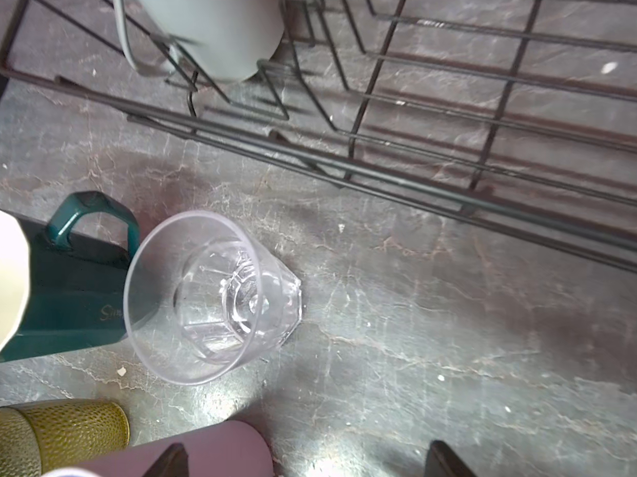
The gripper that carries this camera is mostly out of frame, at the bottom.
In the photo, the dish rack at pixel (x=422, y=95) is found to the right of the gripper.
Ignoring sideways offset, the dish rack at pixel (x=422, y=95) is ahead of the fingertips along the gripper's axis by 8.0 inches.
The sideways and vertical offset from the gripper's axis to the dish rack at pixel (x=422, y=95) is 3.2 inches right and 3.2 inches up.
